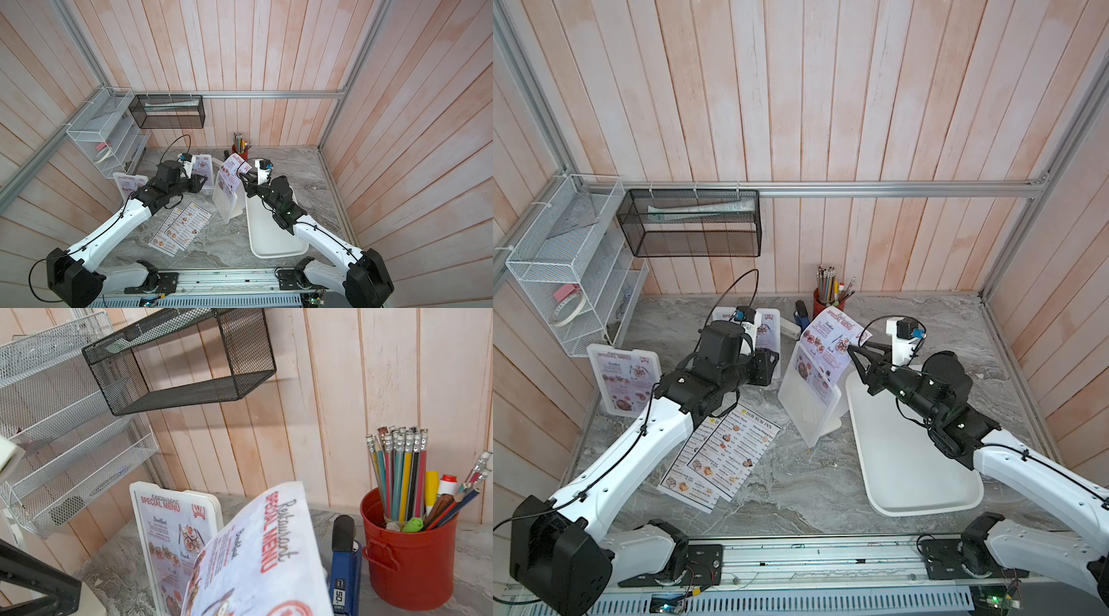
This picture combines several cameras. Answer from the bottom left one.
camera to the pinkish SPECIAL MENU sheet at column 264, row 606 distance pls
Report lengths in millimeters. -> 91 millimeters.
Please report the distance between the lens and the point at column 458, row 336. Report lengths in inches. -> 17.2 inches.
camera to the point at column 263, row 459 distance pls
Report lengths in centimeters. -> 68.5 centimeters.
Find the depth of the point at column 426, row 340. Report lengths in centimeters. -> 45.6 centimeters.
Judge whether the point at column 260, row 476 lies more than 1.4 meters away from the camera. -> No.
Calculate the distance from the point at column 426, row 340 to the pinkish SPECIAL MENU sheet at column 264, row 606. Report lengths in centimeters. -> 46.6 centimeters.
